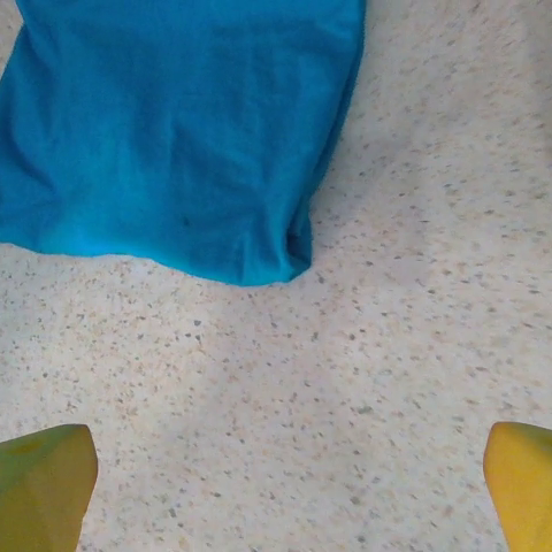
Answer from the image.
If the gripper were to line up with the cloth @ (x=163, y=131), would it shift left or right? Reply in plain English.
For the cloth @ (x=163, y=131), it's left.
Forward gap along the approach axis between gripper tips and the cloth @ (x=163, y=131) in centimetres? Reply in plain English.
That'd be 21.4 centimetres.
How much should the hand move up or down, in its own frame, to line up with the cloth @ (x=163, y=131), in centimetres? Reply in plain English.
The gripper should go 3.3 centimetres up.
